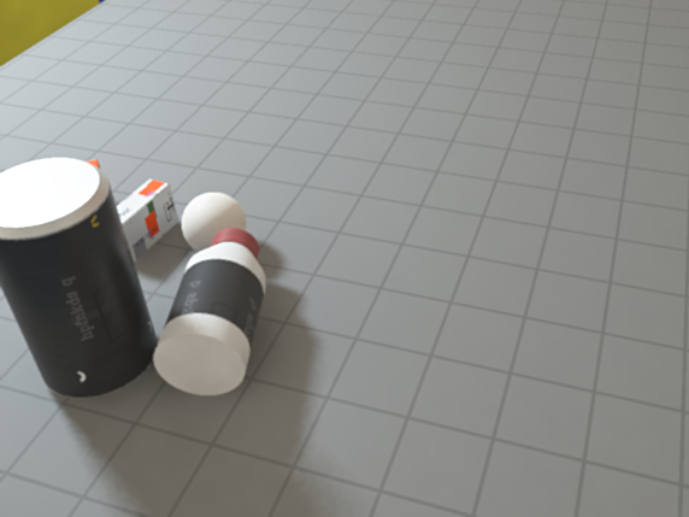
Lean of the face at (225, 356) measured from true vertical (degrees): 0°
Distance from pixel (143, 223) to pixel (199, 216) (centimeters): 4.9 cm
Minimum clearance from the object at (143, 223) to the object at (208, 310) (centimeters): 6.1 cm
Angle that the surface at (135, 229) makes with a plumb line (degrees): 0°
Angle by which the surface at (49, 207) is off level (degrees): 0°
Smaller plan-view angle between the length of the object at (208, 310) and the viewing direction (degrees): 8°
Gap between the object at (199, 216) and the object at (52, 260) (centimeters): 5.9 cm
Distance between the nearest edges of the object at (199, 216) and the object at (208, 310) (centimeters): 0.7 cm
